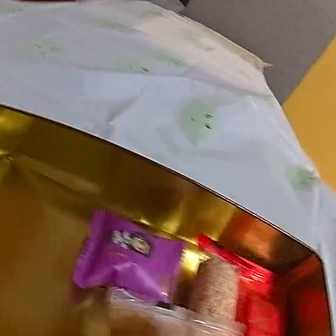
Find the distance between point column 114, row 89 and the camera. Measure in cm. 34.0 centimetres
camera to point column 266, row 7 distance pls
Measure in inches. 31.6 inches
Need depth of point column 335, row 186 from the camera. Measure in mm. 907 millimetres
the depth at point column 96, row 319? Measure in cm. 17.1 centimetres
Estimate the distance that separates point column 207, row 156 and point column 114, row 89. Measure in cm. 11.9 centimetres
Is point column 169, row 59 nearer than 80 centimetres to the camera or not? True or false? true
